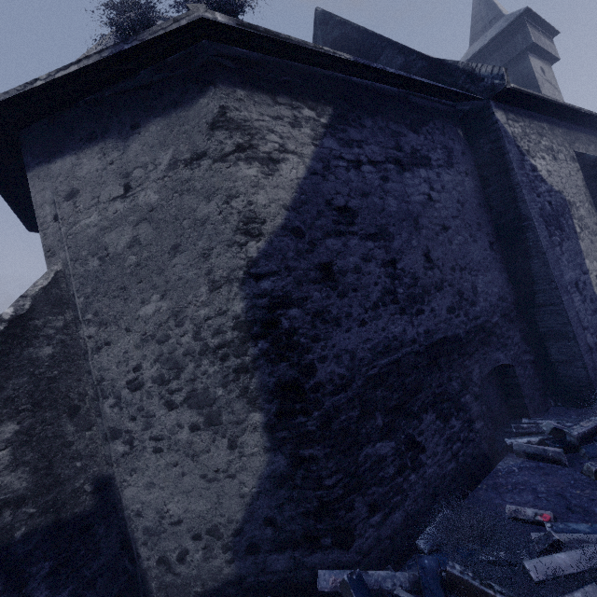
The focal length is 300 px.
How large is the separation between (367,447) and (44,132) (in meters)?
6.54

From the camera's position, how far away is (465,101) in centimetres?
690

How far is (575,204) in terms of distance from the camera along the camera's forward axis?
7.70m

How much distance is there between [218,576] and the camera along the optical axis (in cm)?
378

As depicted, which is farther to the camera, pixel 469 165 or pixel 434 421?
pixel 469 165

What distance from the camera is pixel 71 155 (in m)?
4.41

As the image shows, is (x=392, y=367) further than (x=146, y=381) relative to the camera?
Yes

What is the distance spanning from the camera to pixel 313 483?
141 inches

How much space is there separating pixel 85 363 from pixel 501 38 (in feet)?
77.8

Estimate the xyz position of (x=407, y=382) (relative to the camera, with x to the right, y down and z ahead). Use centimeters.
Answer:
(163, 127, 448)

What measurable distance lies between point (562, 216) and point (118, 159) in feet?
30.7

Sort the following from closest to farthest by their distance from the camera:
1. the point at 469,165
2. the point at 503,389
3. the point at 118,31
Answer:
the point at 118,31 → the point at 503,389 → the point at 469,165

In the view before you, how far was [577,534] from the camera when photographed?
3.45m

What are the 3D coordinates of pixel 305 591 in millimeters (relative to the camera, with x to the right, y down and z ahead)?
(84, 3505, 3566)

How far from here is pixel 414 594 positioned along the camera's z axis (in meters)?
3.13

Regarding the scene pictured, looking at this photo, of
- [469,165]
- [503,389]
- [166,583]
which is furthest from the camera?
[469,165]

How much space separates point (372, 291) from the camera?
4.54 meters

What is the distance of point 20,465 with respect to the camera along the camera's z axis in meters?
3.57

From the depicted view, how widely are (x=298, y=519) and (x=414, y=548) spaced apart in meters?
1.71

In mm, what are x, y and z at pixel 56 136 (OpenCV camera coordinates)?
(-3630, -2427, 4477)

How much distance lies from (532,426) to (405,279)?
402 cm

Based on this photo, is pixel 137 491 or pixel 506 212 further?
pixel 506 212

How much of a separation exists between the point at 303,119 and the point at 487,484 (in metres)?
6.50
